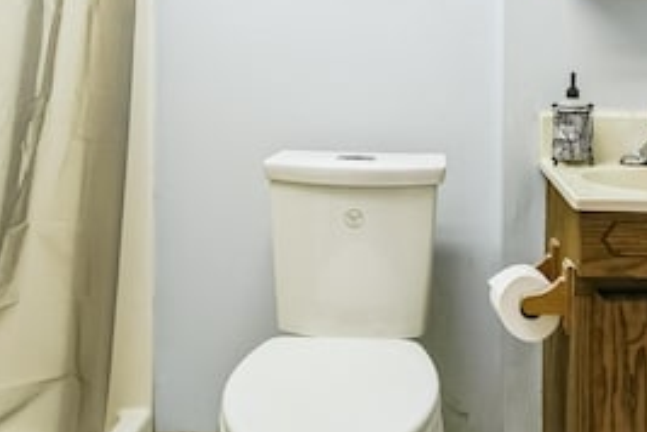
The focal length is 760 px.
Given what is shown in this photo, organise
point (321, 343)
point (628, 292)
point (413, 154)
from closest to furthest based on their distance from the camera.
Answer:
point (628, 292) → point (321, 343) → point (413, 154)

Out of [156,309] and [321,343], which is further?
[156,309]

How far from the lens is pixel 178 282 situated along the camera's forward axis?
2035 millimetres

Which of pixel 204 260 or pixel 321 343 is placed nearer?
pixel 321 343

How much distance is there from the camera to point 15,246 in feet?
4.77

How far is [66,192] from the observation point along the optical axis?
62.9 inches

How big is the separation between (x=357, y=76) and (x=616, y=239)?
839 mm

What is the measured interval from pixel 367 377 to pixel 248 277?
0.68 meters

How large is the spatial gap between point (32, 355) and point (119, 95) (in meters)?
0.56

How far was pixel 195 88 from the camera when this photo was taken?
1.94 m

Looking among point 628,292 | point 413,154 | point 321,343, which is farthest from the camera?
point 413,154

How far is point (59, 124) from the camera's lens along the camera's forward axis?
5.05ft

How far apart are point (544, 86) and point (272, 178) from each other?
2.09ft

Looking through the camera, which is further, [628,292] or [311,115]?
[311,115]

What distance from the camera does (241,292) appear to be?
79.0 inches

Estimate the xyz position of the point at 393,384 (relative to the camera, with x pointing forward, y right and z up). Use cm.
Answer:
(134, 13, -28)

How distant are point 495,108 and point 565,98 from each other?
0.20 metres

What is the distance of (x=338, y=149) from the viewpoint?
1.90 metres

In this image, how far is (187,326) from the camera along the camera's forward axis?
205 centimetres

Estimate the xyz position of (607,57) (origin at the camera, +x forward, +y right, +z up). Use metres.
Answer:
(1.63, 0.64, 0.36)

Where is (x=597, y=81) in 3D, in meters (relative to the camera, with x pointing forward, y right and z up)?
(1.64, 0.62, 0.30)

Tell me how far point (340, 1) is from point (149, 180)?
2.14ft

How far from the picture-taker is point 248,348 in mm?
2022
